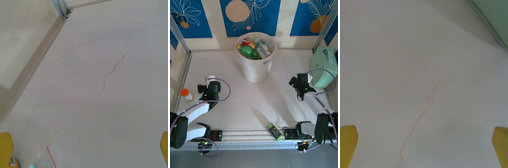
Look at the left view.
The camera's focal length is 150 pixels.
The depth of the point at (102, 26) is 37.0 centimeters.
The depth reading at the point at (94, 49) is 32.3 centimeters.
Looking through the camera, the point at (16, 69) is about 39.3 centimeters away.
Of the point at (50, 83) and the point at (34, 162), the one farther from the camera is the point at (50, 83).
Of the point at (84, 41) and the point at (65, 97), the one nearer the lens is the point at (65, 97).
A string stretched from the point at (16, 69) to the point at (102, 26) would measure 25.2 centimeters.
